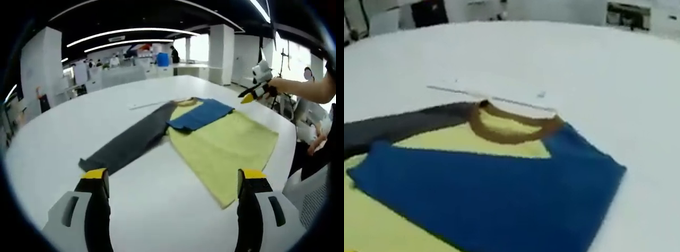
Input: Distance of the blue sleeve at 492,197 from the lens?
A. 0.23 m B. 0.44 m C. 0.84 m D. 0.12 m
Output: A.
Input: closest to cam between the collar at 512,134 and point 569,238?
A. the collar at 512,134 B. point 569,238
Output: B.
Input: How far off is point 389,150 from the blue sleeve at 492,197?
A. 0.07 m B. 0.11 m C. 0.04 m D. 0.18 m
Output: D.
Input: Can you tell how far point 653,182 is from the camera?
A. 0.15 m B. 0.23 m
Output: B.
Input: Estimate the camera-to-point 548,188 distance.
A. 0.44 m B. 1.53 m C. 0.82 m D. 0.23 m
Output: D.
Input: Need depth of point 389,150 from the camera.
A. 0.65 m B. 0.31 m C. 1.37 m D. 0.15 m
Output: B.
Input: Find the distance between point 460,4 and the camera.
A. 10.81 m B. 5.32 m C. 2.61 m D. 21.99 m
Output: C.
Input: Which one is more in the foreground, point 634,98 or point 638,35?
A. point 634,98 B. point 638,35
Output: A.
